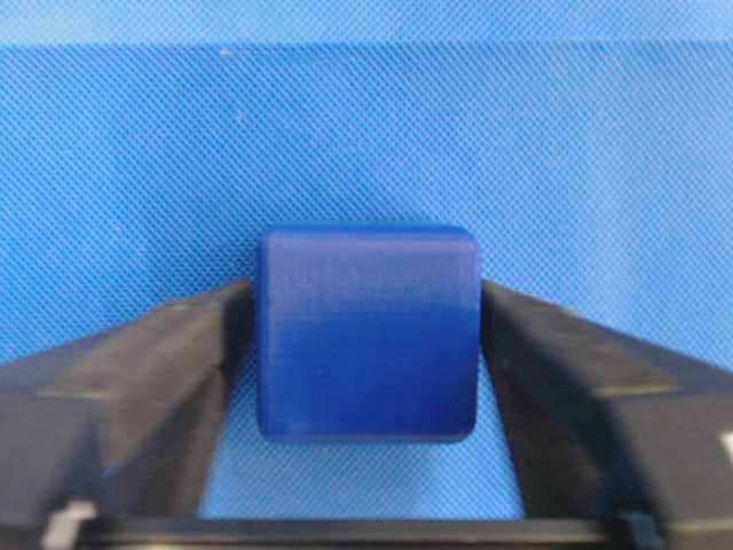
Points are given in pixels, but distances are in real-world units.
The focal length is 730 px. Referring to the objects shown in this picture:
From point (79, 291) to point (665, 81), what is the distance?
14.3 centimetres

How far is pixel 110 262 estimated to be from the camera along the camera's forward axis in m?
0.17

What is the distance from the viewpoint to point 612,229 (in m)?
0.17

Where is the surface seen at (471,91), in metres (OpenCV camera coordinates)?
(0.027, -0.040, 0.165)

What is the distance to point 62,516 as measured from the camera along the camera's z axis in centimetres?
8.7

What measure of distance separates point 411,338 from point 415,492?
5.9cm

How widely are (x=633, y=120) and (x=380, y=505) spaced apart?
0.11 metres

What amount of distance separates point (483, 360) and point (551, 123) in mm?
57

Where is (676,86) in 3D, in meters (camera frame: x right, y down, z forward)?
(0.074, -0.042, 0.167)

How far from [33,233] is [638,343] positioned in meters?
0.13

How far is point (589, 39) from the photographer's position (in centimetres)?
16.4

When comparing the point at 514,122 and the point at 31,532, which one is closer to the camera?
the point at 31,532

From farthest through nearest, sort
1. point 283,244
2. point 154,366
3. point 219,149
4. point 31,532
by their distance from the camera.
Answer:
point 219,149 → point 283,244 → point 154,366 → point 31,532

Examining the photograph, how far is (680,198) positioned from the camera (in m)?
0.17

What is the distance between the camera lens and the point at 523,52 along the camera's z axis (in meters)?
0.16

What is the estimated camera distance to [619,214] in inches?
6.68

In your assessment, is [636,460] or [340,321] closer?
[636,460]

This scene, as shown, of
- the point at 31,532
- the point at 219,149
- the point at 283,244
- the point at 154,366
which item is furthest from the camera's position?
the point at 219,149

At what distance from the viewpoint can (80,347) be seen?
0.11 meters

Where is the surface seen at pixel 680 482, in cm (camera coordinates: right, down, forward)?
(3.9, 2.6, 8.7)

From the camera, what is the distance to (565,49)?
16.5 centimetres

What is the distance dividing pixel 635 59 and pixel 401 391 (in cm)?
9.5
